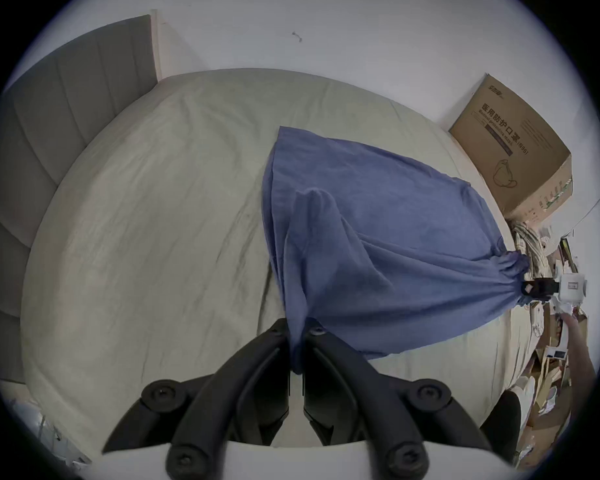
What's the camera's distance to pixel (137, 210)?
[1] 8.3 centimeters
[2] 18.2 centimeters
[2] 18.2 centimeters
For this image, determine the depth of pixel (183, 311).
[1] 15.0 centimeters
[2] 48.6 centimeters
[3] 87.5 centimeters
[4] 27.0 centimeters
[1] 15.0 centimeters
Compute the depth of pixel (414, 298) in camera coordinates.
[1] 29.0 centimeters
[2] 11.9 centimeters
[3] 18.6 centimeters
[3] 18.6 centimeters
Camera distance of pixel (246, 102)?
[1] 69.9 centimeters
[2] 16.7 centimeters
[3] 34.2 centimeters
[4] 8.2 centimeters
[3] 34.2 centimeters
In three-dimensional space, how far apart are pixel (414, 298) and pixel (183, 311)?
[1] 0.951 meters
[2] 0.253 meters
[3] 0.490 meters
[2] 0.253 meters
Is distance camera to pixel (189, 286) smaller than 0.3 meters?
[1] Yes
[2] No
[1] Yes
